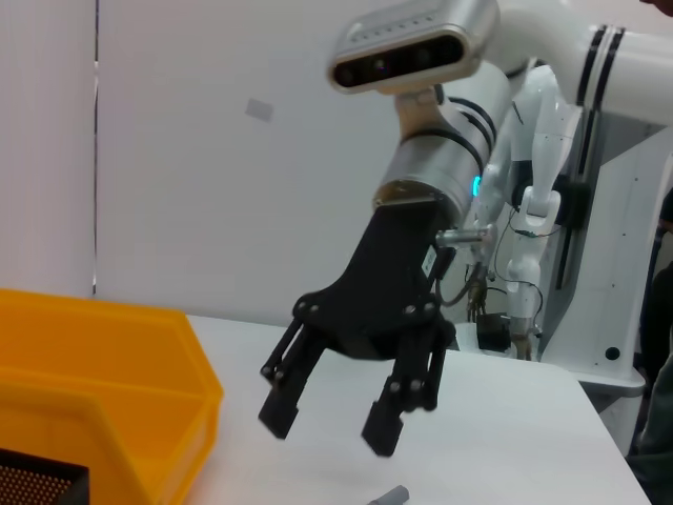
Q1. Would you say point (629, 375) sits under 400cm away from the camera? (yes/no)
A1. yes

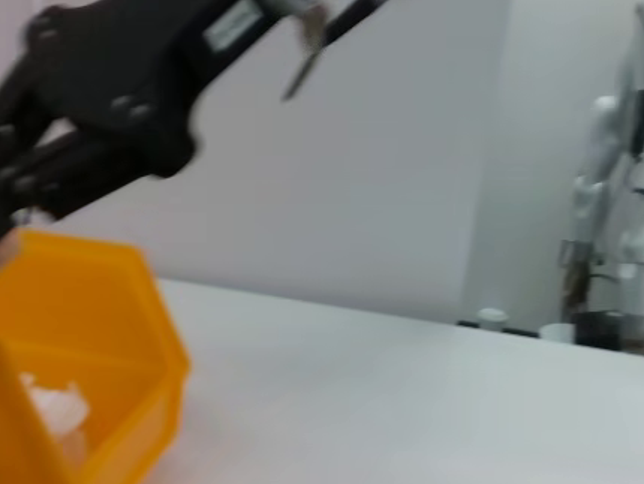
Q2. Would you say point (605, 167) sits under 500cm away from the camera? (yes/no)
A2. yes

